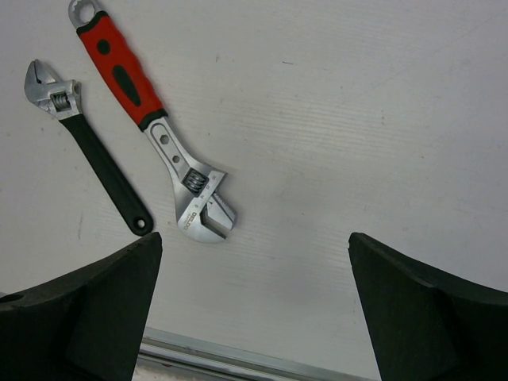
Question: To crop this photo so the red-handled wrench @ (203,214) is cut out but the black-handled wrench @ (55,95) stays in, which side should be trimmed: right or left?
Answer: Right

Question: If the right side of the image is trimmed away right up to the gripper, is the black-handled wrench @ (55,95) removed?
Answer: No

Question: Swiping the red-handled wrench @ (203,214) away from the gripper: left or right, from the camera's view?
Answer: Left

